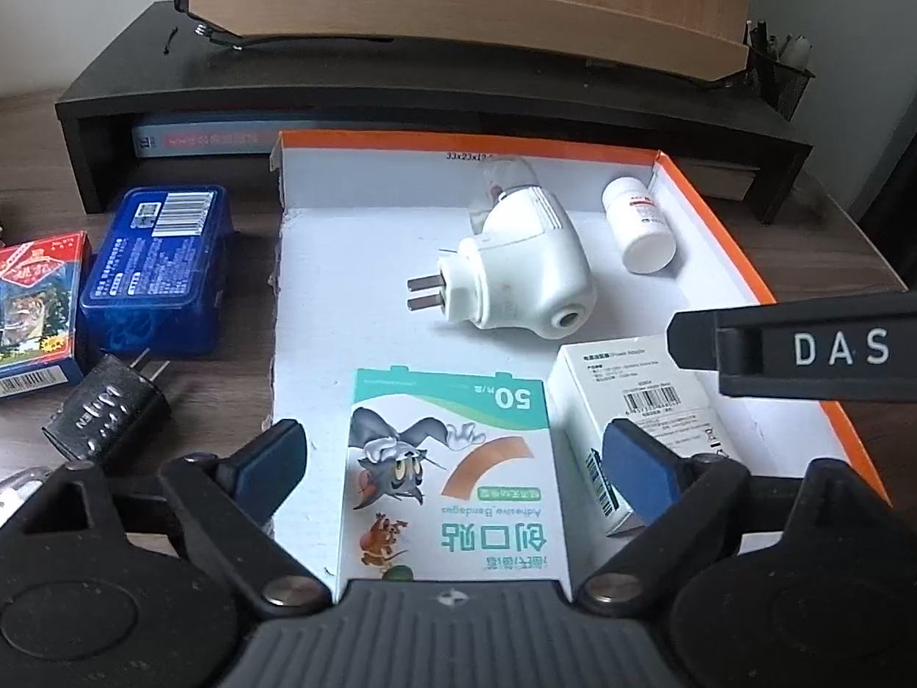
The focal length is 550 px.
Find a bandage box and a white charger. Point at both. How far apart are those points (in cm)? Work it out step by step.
Bandage box: at (452, 494), depth ≈ 16.2 cm
White charger: at (521, 273), depth ≈ 22.3 cm
Difference across the image ≈ 7.7 cm
Depth difference = 22.3 - 16.2 = 6.1 cm
Distance = √(difference across the image² + depth difference²) = √(7.7² + 6.1²) = 9.8 cm
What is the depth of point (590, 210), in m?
0.333
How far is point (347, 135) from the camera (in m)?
0.274
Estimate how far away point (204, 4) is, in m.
0.256
